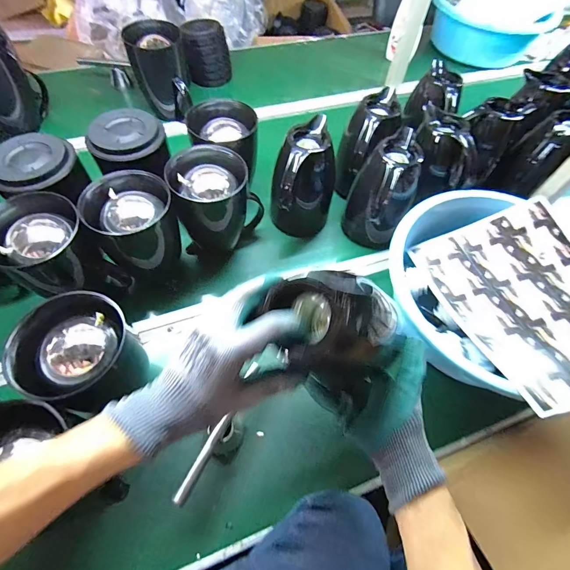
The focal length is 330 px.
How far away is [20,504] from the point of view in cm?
23.2

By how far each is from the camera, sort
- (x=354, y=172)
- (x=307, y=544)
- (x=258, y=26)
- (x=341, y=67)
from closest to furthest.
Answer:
(x=307, y=544), (x=354, y=172), (x=341, y=67), (x=258, y=26)

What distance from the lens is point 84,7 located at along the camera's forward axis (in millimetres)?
1327

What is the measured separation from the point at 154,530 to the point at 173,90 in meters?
0.909

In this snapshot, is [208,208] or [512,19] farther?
[512,19]

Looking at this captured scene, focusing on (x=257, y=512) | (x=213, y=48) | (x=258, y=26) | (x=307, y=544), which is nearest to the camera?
(x=307, y=544)

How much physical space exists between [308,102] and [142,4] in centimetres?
102.2

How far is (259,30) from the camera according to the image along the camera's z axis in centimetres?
134.0

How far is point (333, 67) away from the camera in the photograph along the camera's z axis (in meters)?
1.029

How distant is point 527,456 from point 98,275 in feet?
2.440

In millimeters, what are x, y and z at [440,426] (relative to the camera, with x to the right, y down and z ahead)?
(261, 237, 552)

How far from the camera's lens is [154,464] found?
1.563 feet

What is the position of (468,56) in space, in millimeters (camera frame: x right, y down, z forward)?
(626, -780, 1126)

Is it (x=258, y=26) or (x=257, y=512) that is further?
(x=258, y=26)

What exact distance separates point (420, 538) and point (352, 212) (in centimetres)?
54.5

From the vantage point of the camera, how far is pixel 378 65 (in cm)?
110.3

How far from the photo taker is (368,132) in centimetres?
61.3

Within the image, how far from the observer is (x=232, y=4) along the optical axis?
4.191ft

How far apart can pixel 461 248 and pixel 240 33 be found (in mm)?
1247

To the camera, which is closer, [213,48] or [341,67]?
[213,48]

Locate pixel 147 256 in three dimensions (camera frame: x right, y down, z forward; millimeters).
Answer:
(-240, -49, 576)

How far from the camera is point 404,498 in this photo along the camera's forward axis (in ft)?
1.050

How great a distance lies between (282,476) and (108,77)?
3.587 ft
